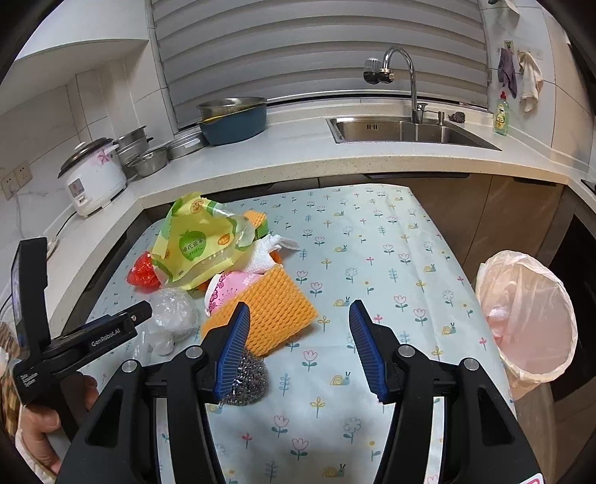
> What's the camera depth reading for the steel wool scourer seen at (248,380) (centimetres)? A rough figure will do.
18 cm
> Tell me the distance from the viewpoint to the spot at pixel (311,360). Give it in centimetres. A rough figure will do.
23 cm
> What's the distance between the white paper towel seen at (265,251) and the table seen at (373,238) (centimetres)? A rough figure will do.
17 cm
> distance camera the spot at pixel (463,237)
Give it in centimetres. A rough figure will do.
61 cm
> Which one's further back, the blue basin seen at (235,123) or the L-shaped kitchen counter seen at (298,156)?
The blue basin
> What distance is the sink seen at (402,130) from the camera at (centimetres)? A rough figure will do.
82 cm
> Farther one, the white paper towel seen at (265,251) or the spot at pixel (306,152)?
The spot at pixel (306,152)
